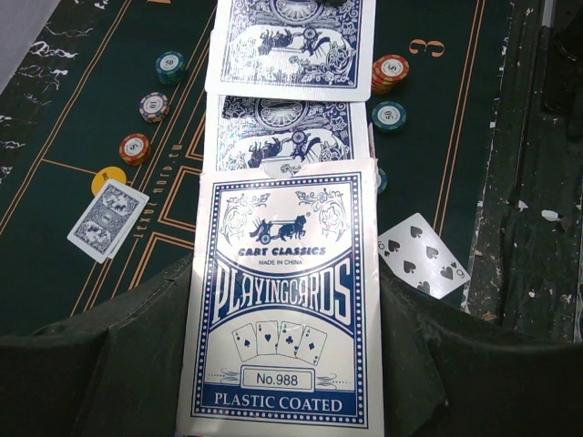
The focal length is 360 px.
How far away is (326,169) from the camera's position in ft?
0.41

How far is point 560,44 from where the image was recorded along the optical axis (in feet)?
1.44

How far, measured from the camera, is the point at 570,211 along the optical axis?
0.38 meters

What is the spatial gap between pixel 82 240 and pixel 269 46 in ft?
1.29

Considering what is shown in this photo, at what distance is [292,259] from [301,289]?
0.40 inches

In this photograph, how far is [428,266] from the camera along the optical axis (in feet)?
1.24

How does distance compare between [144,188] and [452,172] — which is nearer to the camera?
[452,172]

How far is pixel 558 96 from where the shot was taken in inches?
16.66

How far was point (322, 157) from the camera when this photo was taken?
128mm

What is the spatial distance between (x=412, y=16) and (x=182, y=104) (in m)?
0.34

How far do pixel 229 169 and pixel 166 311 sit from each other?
0.207 ft

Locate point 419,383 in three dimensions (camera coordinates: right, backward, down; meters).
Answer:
(0.012, -0.030, 0.014)

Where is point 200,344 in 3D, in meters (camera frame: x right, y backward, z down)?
(-0.014, -0.061, 0.021)

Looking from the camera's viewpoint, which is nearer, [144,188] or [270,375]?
[270,375]

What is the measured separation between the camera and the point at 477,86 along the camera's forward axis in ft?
1.45

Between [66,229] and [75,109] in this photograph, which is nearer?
[66,229]

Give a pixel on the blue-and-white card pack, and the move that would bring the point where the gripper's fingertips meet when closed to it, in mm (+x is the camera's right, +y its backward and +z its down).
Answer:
[282,309], offset (1, 36, 10)

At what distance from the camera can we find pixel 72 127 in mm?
501
